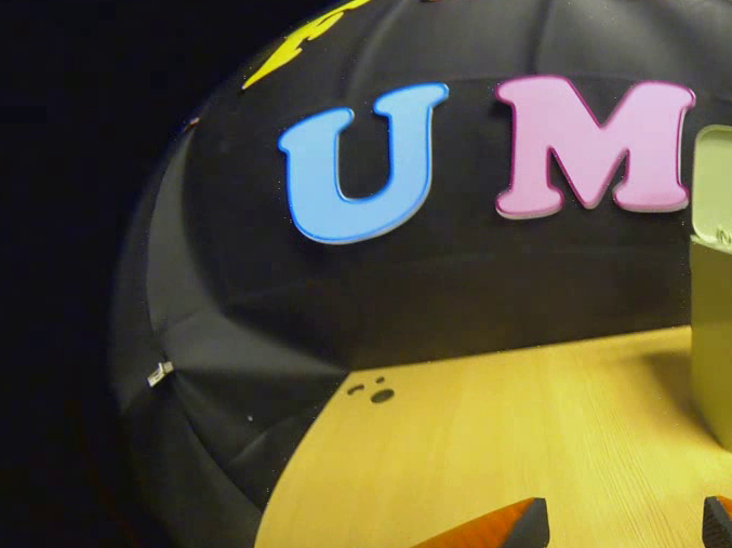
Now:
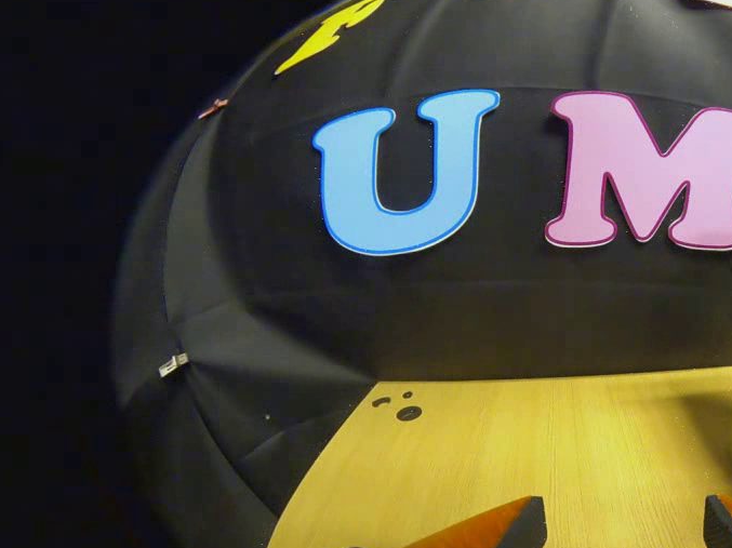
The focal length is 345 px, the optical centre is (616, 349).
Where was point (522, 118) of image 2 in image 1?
[470, 106]
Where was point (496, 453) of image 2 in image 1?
[466, 422]
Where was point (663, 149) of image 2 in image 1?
[601, 122]
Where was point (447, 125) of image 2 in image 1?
[400, 118]
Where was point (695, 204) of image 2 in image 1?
[636, 169]
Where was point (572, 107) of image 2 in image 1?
[515, 92]
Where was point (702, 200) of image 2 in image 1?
[642, 165]
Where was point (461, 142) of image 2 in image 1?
[414, 131]
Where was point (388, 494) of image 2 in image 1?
[365, 471]
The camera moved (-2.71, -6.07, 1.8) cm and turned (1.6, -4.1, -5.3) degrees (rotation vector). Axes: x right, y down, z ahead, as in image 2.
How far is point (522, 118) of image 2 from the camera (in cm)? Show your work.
Same point in image 1: (470, 106)
Lens distortion: too large to triangulate
Estimated depth ≈ 39.0 cm
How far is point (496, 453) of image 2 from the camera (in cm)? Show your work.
Same point in image 1: (466, 422)
Lens distortion: too large to triangulate
Estimated depth ≈ 51.3 cm
